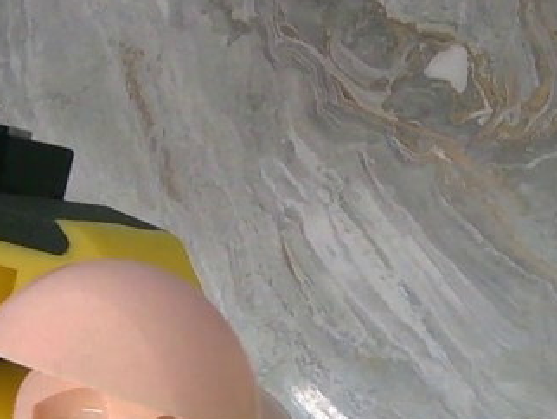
I'm trying to figure out how much farther back the spot at (376, 90) is than the spot at (32, 412). Any idea? I need it in meters. ~0.189 m
Determine the distance from the spot at (32, 412) to the spot at (549, 277). I need it in meters. ~0.190 m
What's the range from the camera to the spot at (429, 293)? I need it in meters. ~0.271 m
Find the distance between the spot at (265, 127) and the camera. I need it in meters. ~0.341 m
If you measured from the camera, would the spot at (294, 11) or the spot at (474, 310) be closer? The spot at (474, 310)
Q: distance between the spot at (474, 310) and the spot at (429, 293)? I need it in meters. ~0.020 m
